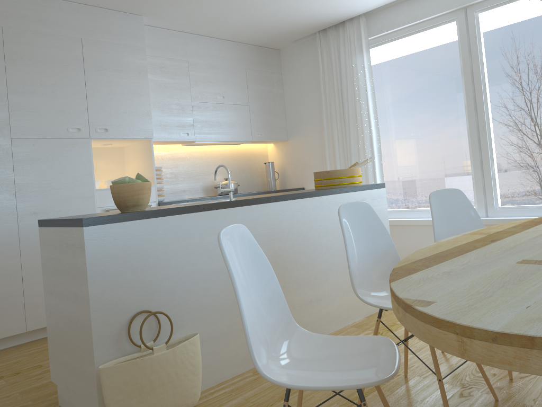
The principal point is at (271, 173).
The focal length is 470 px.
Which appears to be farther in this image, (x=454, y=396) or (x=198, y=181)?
(x=198, y=181)

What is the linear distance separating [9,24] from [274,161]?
3.37 m

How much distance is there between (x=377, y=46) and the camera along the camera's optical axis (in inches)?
196

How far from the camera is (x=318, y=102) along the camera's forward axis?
18.0ft

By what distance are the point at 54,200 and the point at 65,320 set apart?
1.69 m

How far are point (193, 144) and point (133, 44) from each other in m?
1.33

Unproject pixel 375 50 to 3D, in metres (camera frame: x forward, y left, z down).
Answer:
(5.01, -1.11, -1.32)

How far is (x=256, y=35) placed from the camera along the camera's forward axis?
5.27 meters

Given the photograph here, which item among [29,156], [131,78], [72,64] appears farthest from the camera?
[131,78]

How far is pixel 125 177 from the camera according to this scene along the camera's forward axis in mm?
2354

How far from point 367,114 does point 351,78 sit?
0.43 metres

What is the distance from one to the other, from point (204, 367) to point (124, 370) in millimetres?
537

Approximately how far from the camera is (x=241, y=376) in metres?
2.54

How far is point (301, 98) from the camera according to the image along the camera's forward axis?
568cm

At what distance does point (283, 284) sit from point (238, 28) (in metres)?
3.09

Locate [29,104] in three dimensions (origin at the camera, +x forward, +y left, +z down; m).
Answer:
(3.63, 1.87, -0.54)

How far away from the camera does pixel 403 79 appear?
4.79 metres

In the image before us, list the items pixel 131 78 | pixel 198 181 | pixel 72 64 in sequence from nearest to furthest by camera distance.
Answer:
pixel 72 64, pixel 131 78, pixel 198 181

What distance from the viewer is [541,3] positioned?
385 centimetres

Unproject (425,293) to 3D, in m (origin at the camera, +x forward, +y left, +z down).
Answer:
(1.11, -0.37, 0.28)

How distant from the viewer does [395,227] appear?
4.84 m

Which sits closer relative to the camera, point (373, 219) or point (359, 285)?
point (359, 285)

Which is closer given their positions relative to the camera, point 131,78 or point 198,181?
point 131,78
